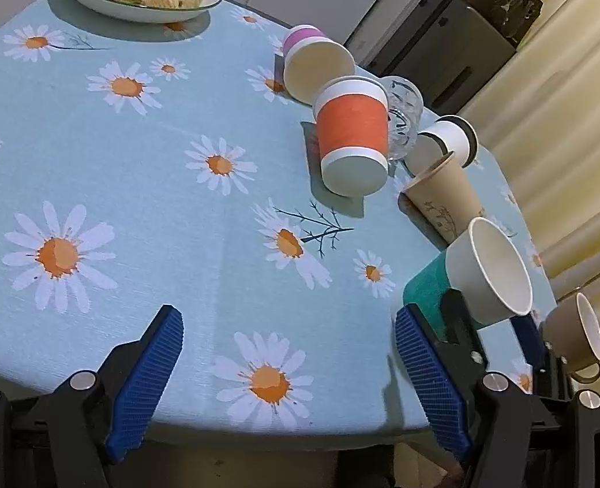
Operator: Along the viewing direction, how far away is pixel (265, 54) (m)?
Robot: 0.379 metres
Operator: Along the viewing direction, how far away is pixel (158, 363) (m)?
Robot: 0.096 metres
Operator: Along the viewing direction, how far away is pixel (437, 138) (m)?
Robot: 0.369 metres
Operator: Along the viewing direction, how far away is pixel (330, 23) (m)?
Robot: 1.418 metres
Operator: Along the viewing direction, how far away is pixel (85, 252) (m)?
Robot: 0.167 metres
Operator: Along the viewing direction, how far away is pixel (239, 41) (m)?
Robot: 0.364 metres
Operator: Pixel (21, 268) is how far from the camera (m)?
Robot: 0.142 metres
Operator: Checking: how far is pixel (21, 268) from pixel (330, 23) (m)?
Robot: 1.664 metres
